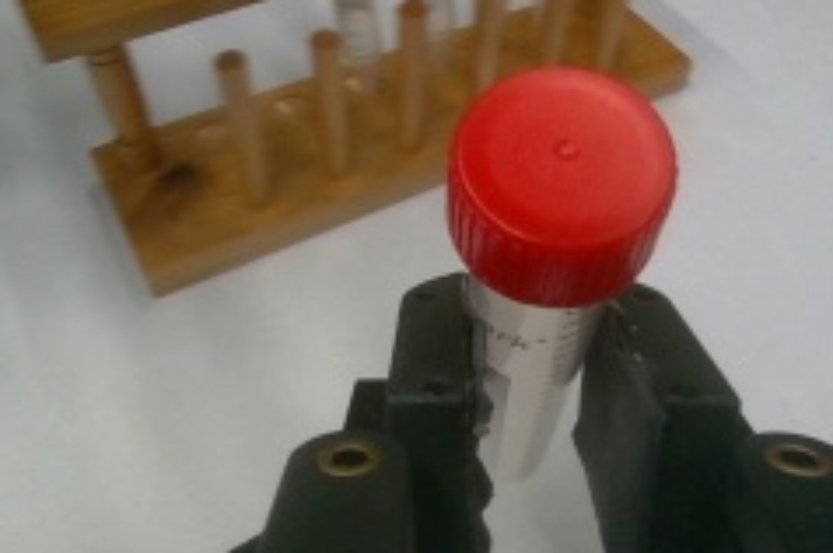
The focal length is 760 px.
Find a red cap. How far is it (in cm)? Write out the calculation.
Pixel: (561, 148)
Opposite edges: (561, 68), (561, 306)
Span in pixels = 306 - 68 = 238 px
Physical span ≈ 2.1 cm
Depth = focal length · physical span / span in pixels = 760 · 2.1 / 238 = 6.7 cm
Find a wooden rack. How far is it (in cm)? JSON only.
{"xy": [236, 180], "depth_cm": 27.5}
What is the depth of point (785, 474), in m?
0.068
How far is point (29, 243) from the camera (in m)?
0.273
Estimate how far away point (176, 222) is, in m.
0.262
